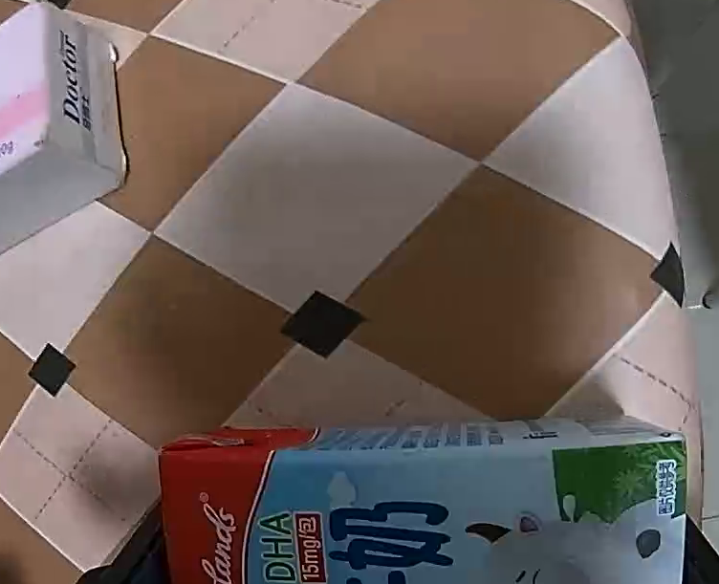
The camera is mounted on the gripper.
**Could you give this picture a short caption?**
Two packages on a diamond-patterned surface

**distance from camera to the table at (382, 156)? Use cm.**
approximately 13.8 centimetres

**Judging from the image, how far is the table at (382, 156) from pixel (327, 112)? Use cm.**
approximately 1.9 centimetres

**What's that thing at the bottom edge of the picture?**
A carton with a cartoon cow

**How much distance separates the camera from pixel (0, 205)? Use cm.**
approximately 13.7 centimetres

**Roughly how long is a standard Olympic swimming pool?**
50 metres

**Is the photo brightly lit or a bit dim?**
It's a bit dim, with soft shadows across the surface.

